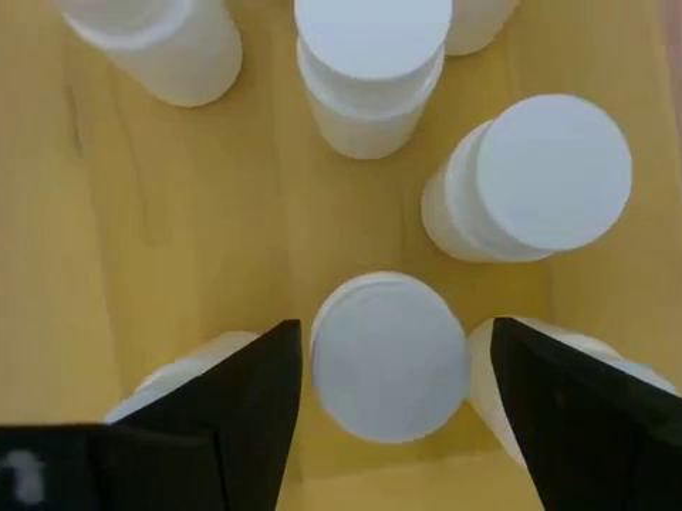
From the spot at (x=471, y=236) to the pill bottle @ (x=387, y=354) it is 0.04 meters.
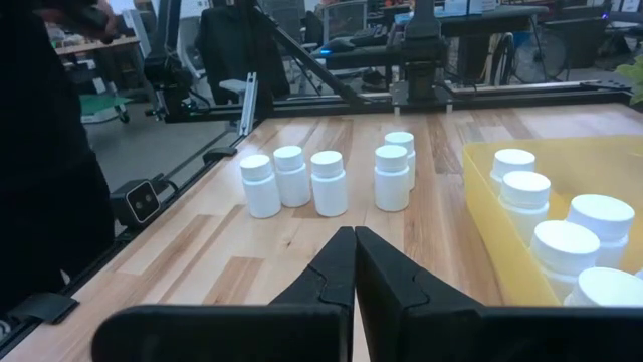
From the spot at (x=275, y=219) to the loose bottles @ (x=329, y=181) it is 0.09 meters.
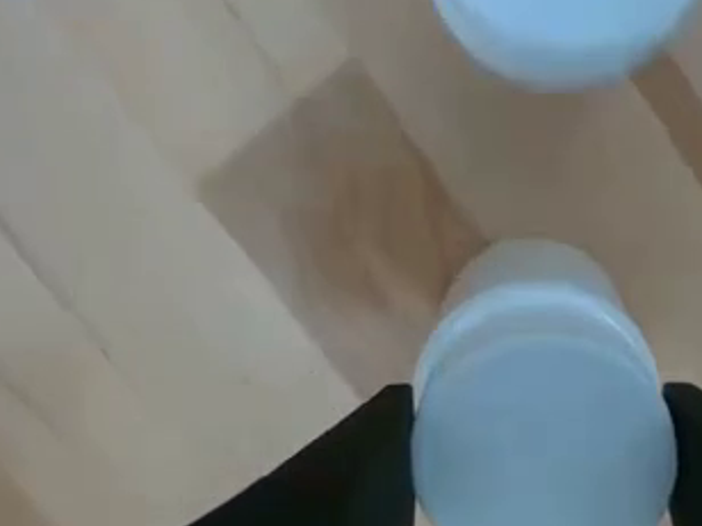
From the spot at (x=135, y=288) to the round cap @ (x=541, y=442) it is 0.12 meters.
